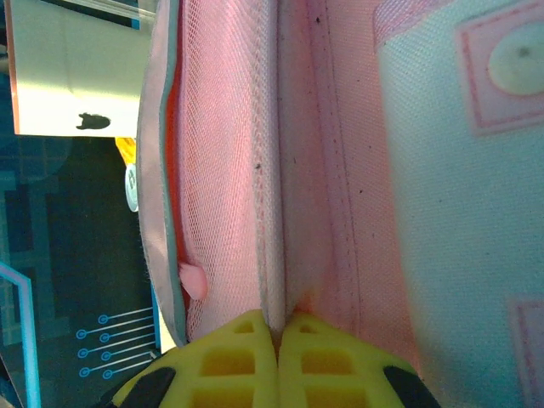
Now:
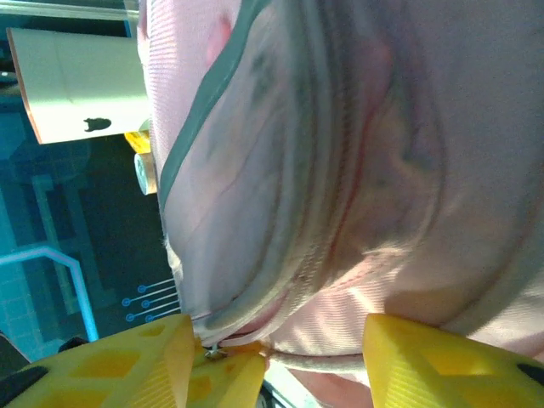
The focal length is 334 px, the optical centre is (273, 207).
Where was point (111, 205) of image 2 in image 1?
[83, 217]
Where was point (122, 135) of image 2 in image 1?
[112, 139]
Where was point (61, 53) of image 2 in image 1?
[68, 32]
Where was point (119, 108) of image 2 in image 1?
[124, 107]
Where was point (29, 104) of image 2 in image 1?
[16, 85]
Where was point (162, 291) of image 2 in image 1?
[129, 323]
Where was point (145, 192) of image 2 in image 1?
[134, 208]
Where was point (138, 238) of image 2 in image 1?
[109, 259]
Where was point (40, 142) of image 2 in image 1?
[17, 132]
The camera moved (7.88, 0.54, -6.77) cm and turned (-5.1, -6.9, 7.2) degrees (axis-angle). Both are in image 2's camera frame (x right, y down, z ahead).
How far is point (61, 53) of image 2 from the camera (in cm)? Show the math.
Same point in image 1: (68, 32)
Lens distortion: small
Without the rotation = (68, 32) rotated by (5.1, 6.9, -7.2) degrees = (91, 31)
Shift in x = 91 - 61 = 30 px
Pixels from centre = 91 - 273 = -182 px
Depth = (focal length * move right - pixels from centre * move ahead) / shift = (334 * 7.88 - (-182) * (-6.77)) / 30 = (2631.92 - 1232.14) / 30 = 1399.78 / 30 = 46.7 cm
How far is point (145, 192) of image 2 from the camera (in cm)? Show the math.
Same point in image 1: (134, 208)
Lens distortion: small
Without the rotation = (134, 208) rotated by (5.1, 6.9, -7.2) degrees = (178, 193)
Shift in x = 178 - 145 = 33 px
Pixels from centre = 178 - 273 = -95 px
Depth = (focal length * move right - pixels from centre * move ahead) / shift = (334 * 7.88 - (-95) * (-6.77)) / 33 = (2631.92 - 643.15) / 33 = 1988.77 / 33 = 60.3 cm
